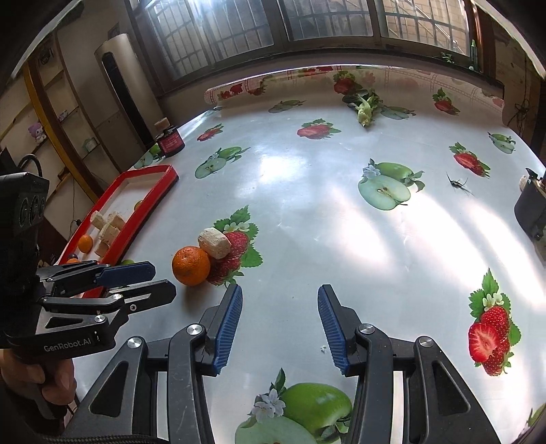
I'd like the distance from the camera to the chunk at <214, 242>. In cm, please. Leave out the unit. 18.7
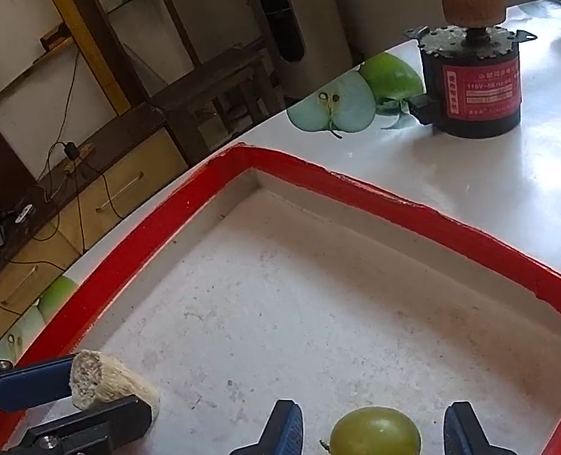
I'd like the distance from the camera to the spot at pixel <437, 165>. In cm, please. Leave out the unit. 22.2
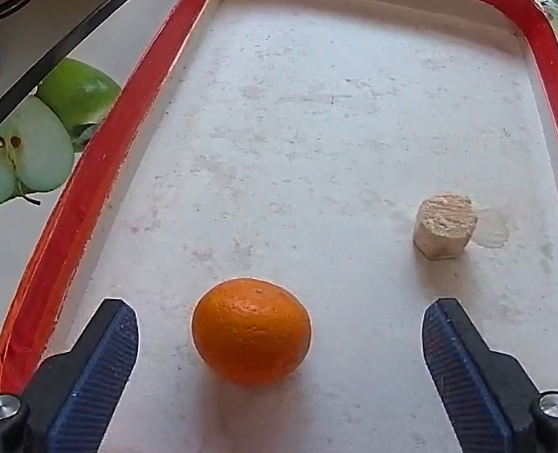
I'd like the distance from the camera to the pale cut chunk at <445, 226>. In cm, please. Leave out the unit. 17.7
